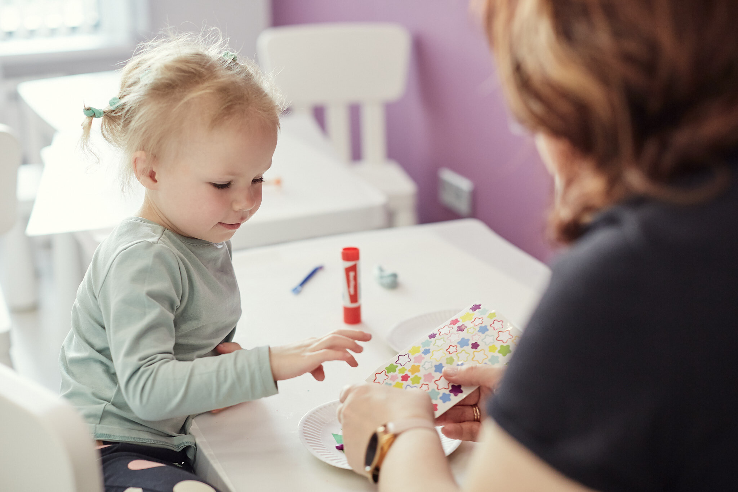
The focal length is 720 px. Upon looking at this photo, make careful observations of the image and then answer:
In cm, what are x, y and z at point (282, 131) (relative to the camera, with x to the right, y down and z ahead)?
(-27, -35, 222)

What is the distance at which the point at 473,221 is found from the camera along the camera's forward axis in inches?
67.7

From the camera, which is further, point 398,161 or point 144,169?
point 398,161

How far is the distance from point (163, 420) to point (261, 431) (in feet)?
0.44

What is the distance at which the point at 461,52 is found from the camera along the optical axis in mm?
2541

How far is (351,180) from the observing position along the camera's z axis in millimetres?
1841

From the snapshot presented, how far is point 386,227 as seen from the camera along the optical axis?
180 cm

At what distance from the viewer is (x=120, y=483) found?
0.86 meters

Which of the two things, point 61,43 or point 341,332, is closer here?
point 341,332

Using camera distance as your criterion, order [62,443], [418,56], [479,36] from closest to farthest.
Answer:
[62,443] → [479,36] → [418,56]

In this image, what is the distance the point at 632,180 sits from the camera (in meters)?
0.51

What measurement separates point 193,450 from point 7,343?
1.84 ft

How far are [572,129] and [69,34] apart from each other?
3646 millimetres

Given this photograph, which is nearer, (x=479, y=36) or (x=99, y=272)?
(x=99, y=272)

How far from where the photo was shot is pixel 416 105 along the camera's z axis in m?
2.95

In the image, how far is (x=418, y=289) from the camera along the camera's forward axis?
1.35 m

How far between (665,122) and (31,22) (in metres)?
3.70

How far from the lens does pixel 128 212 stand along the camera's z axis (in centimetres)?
153

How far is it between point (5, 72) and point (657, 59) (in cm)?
358

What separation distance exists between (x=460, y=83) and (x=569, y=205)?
2.10 m

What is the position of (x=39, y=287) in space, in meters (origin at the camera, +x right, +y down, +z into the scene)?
(-1.30, 0.16, 2.83)

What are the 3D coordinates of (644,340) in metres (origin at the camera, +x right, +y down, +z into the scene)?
(0.19, 0.06, 0.49)

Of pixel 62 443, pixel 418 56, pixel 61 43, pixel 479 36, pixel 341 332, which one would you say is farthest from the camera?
pixel 61 43
